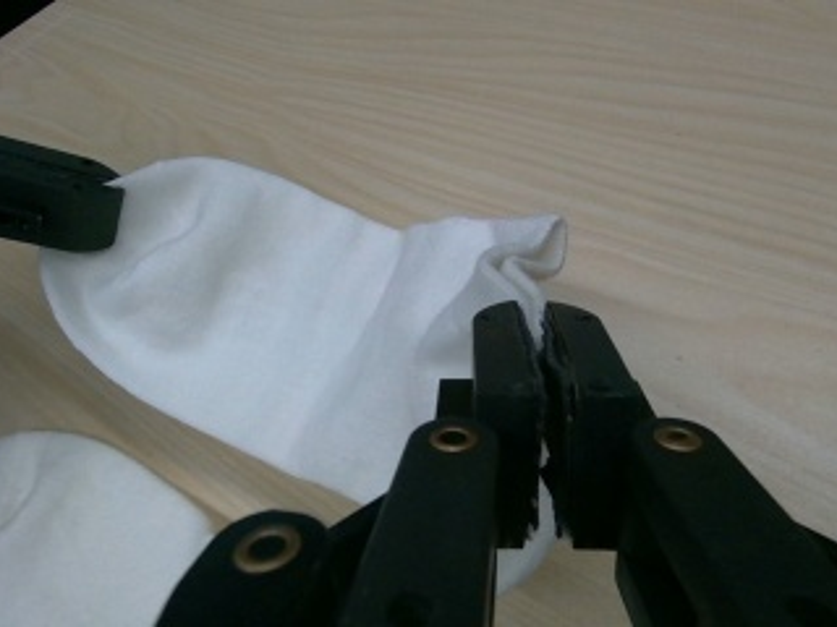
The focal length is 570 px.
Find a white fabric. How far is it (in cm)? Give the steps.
Pixel: (270, 314)
Edge pixels: (268, 461), (313, 193)
Apparent size = √((313 − 268)² + (461 − 193)²) = 272 px
True size ≈ 8.7 cm
Distance from the camera = focal length × true size / apparent size = 570 × 8.7 / 272 = 18.2 cm
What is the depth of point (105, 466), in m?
0.19
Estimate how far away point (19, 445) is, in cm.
19.7
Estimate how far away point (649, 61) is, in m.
0.25
